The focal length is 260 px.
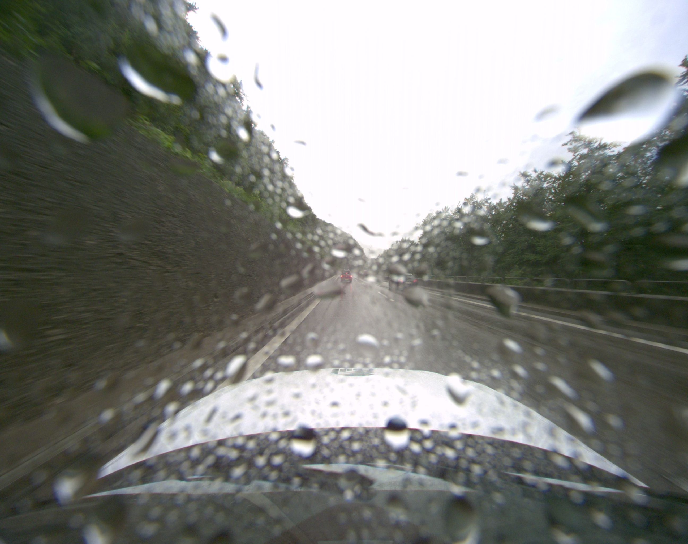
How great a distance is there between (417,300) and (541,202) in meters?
23.6

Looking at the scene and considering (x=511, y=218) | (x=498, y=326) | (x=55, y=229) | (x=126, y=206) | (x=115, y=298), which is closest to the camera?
(x=55, y=229)

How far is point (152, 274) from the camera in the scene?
4522 mm

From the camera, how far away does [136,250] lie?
4.28 metres

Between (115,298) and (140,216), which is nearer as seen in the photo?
(115,298)

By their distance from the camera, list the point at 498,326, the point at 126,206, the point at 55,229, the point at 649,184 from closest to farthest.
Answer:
the point at 55,229 → the point at 126,206 → the point at 498,326 → the point at 649,184

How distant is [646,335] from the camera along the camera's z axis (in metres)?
5.91

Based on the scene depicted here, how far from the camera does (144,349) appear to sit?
391cm

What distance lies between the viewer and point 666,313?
21.2ft

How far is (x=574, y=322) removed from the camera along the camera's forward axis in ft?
25.1

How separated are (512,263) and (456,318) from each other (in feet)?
91.5

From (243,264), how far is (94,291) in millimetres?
5357

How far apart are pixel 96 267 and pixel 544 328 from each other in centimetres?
933

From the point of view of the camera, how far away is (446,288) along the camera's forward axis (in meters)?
20.4

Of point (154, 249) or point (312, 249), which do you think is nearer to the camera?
point (154, 249)

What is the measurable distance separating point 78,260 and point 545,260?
31444 millimetres

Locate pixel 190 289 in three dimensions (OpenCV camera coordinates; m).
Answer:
(-3.31, 0.39, 5.37)

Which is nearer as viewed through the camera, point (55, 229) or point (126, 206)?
point (55, 229)

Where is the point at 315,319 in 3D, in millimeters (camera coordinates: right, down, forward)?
(-1066, 1540, 8197)

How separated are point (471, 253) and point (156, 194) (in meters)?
46.2

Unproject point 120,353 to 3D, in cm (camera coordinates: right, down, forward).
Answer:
(-315, 113, 356)

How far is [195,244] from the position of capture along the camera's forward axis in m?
6.18

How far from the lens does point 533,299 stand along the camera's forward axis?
11002 mm
